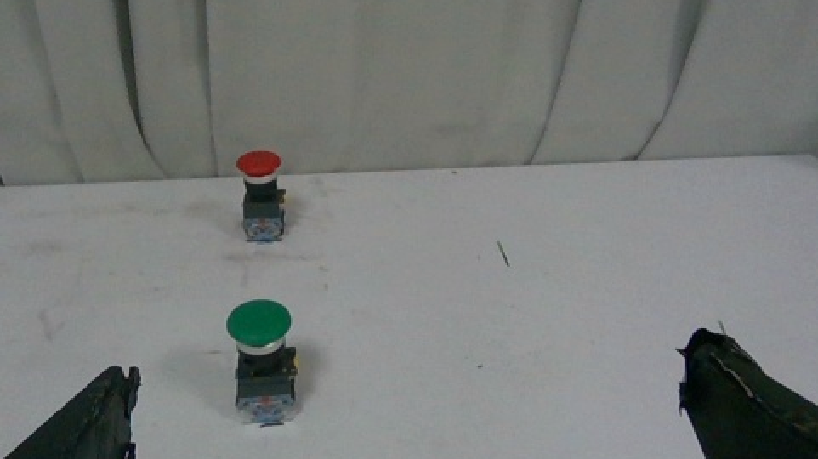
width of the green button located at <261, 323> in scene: 3.5 cm
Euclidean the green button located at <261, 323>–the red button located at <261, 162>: 21.5 cm
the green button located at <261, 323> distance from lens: 39.3 cm
